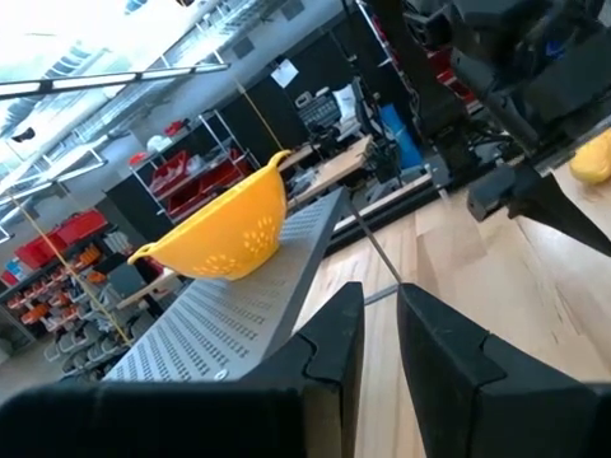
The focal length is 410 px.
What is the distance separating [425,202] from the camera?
745 mm

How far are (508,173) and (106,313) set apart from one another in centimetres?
297.1

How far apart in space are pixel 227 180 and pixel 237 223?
16.483 ft

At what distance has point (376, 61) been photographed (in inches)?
173.97

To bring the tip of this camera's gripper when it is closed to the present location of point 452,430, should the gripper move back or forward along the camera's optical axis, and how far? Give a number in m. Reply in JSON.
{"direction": "back", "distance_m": 0.042}

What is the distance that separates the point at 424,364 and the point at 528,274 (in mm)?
372

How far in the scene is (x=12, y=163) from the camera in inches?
185.08

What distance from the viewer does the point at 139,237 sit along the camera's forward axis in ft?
18.436

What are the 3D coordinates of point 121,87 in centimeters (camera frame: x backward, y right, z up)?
(-478.6, -202.8, 157.9)

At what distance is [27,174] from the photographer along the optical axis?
4.823m

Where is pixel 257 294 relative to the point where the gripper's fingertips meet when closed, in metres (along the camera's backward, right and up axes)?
(-0.228, -0.058, -0.033)

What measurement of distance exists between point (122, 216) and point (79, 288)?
2808mm

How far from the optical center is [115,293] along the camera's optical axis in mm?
2883

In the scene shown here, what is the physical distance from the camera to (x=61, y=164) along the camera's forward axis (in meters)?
5.034

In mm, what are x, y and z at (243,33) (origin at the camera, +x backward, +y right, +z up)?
(-4692, -676, 2184)

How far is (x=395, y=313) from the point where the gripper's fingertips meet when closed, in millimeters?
396

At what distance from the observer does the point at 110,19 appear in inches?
163.64

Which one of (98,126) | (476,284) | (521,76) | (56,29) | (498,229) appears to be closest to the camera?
(521,76)

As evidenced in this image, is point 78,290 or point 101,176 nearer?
point 78,290

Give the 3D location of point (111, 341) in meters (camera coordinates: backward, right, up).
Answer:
(-3.077, -1.381, -0.810)

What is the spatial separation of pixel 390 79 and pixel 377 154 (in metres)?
2.579

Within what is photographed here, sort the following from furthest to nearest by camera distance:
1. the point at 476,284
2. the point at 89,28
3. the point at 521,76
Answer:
1. the point at 89,28
2. the point at 476,284
3. the point at 521,76

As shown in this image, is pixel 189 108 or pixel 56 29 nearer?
pixel 56 29

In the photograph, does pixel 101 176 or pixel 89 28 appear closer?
pixel 89 28

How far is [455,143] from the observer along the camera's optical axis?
27.31 inches

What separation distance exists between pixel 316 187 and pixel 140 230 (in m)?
4.087

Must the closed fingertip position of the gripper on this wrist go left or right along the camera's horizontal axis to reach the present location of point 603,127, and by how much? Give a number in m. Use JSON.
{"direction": "right", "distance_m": 0.206}
